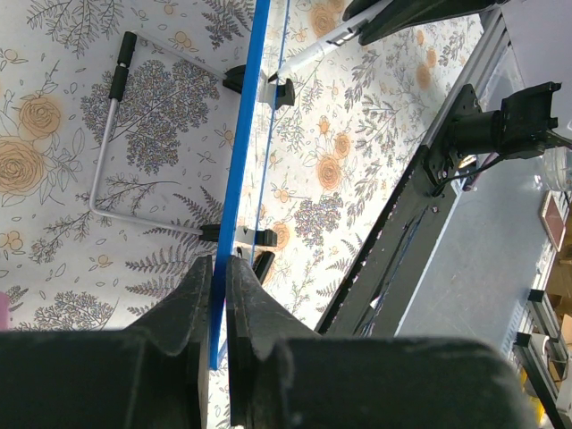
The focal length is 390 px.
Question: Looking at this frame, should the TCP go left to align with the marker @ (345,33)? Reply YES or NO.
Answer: NO

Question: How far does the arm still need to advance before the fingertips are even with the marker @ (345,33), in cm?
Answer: around 13.9cm

